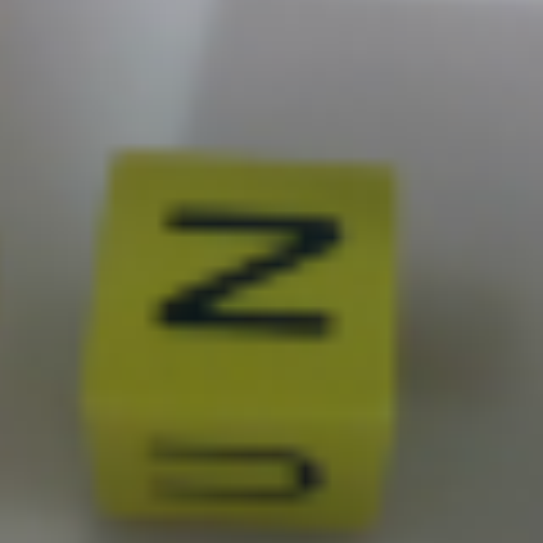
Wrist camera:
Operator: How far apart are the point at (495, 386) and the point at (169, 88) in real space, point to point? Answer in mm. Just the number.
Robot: 68
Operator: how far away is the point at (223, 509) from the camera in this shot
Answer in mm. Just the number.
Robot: 179
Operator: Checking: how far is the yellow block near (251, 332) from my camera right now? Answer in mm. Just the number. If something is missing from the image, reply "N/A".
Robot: 158
